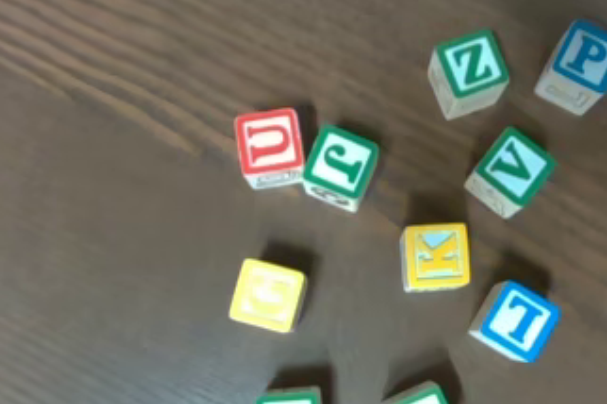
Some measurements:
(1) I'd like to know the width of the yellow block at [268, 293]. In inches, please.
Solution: It's about 1.2 in across.
